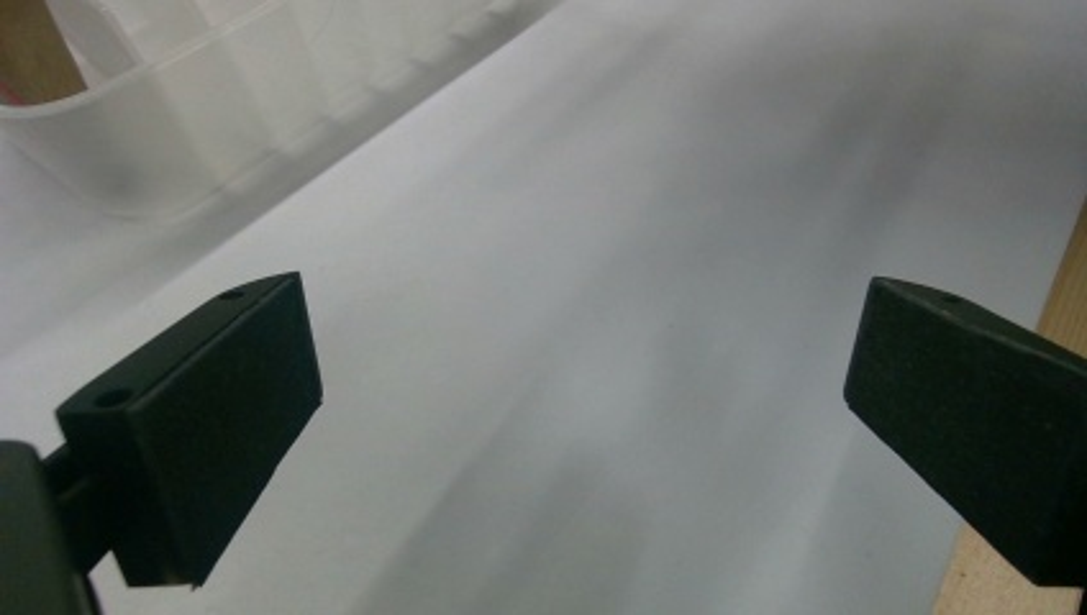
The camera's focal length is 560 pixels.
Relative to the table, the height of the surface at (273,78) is 30 mm.
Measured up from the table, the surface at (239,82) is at 35 mm.
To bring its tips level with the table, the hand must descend 40 mm.
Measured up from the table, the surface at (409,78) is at 0 mm.
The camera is 137 mm above the table.
